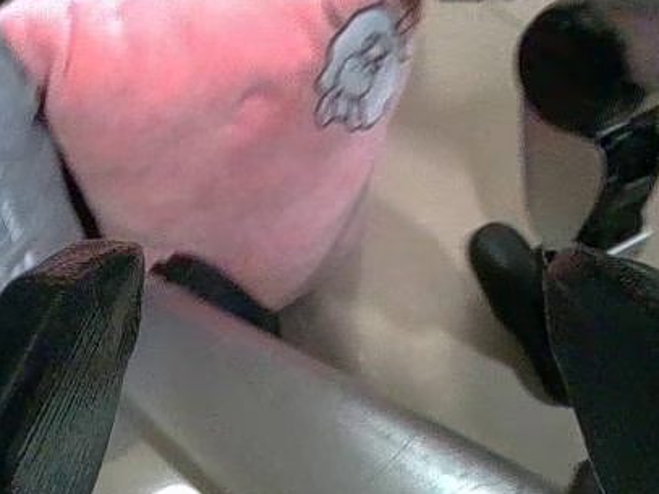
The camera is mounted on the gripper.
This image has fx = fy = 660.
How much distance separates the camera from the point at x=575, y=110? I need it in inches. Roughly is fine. The depth is 16 in.
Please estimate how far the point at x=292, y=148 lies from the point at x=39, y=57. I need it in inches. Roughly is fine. Approximately 6 in.
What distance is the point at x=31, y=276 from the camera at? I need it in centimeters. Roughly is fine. The camera is 8 cm from the point at x=31, y=276.
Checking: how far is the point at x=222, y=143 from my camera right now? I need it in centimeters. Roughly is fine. Approximately 37 cm.
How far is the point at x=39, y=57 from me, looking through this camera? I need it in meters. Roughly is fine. 0.28 m or so.
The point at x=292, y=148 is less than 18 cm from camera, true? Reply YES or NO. NO
